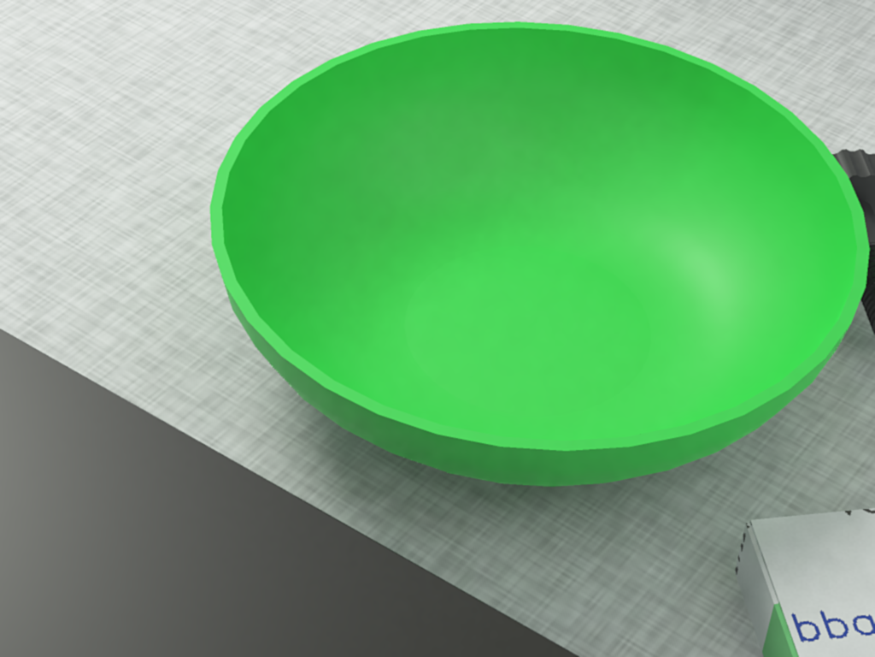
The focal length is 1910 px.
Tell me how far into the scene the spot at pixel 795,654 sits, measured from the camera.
411 mm

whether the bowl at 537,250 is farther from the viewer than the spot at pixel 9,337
yes

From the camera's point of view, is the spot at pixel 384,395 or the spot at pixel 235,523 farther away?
the spot at pixel 384,395

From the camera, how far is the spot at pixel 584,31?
531 mm

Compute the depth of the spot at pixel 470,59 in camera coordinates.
534 mm

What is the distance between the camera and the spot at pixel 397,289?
510 mm

